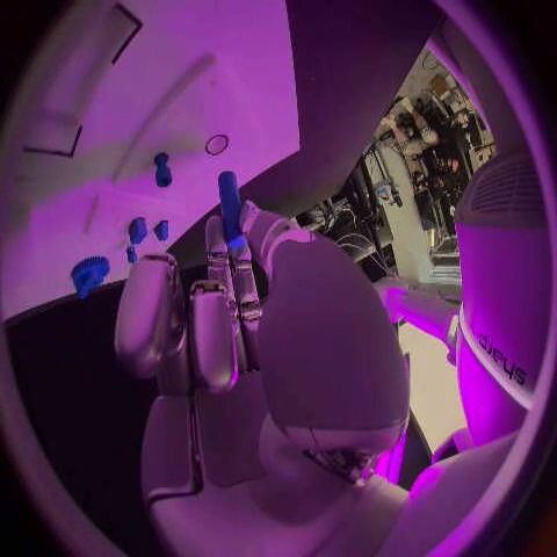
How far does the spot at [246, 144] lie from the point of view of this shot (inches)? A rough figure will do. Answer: 6
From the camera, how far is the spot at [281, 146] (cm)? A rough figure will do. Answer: 18
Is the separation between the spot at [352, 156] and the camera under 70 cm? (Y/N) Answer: Y
